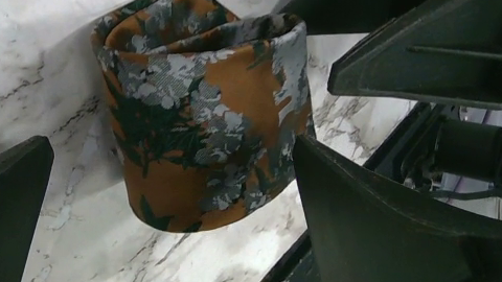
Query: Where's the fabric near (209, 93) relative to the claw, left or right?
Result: right
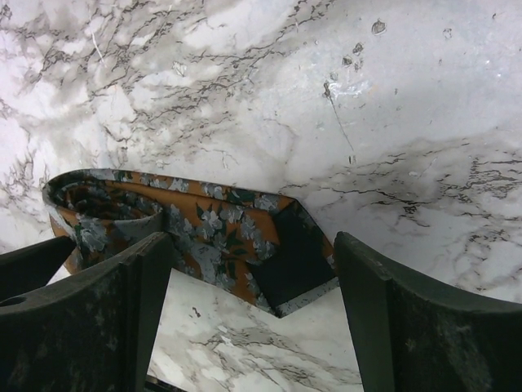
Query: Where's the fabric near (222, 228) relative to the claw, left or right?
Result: left
